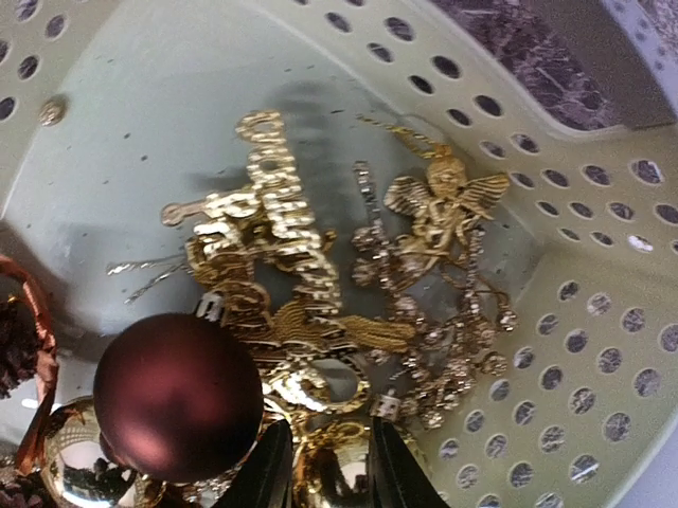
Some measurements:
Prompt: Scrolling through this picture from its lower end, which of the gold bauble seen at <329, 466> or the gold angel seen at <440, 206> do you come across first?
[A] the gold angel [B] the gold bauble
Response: [B]

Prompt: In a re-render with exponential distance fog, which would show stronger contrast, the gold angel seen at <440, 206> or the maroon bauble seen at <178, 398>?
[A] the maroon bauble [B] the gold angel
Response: [A]

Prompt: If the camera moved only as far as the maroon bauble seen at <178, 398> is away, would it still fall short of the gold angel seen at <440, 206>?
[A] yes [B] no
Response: [A]

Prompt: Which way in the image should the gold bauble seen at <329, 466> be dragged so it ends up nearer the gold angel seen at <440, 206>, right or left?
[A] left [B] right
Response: [B]

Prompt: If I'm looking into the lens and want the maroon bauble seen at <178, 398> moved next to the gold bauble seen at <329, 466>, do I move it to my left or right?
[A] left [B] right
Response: [A]

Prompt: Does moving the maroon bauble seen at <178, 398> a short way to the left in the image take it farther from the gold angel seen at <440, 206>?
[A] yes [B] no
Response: [A]

